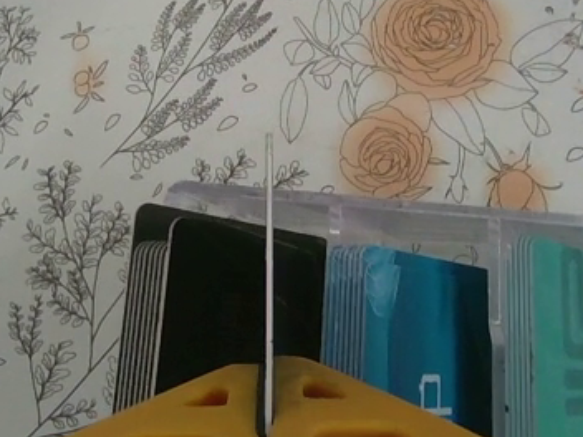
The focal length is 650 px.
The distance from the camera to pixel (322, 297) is 13.2 cm.
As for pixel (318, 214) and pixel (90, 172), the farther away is pixel (90, 172).
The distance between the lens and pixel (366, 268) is 13.0 cm.
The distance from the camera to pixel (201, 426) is 7.4 cm.
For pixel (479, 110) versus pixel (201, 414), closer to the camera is pixel (201, 414).
